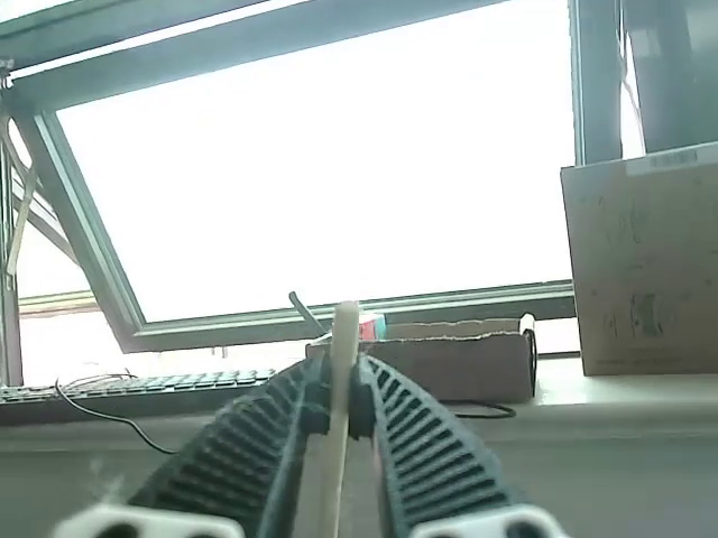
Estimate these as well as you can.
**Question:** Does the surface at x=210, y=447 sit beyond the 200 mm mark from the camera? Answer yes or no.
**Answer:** No

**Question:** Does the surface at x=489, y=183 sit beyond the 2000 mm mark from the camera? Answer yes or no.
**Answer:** No

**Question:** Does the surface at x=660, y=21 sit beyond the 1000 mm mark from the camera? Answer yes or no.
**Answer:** No

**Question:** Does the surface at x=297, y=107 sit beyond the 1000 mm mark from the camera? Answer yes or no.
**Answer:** No

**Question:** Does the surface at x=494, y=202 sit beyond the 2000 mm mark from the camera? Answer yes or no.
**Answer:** No

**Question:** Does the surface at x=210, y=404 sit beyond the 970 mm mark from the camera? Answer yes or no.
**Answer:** No

